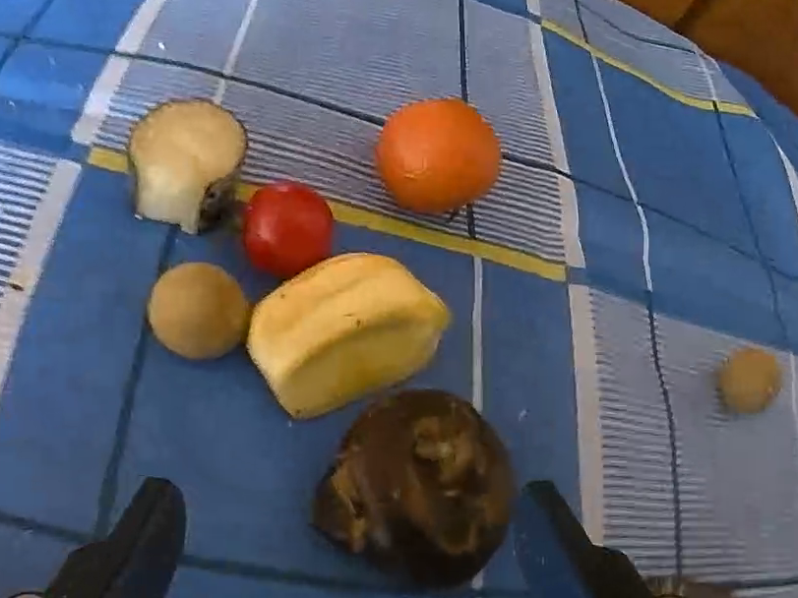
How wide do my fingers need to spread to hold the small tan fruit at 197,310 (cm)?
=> 2.5 cm
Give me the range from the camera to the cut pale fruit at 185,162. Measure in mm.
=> 150 mm
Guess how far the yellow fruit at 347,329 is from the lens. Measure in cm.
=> 14.1 cm
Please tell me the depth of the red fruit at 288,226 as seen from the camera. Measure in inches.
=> 6.1 in
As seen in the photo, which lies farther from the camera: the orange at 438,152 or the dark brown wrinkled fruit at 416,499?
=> The orange
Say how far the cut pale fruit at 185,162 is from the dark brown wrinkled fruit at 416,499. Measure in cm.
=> 10.1 cm
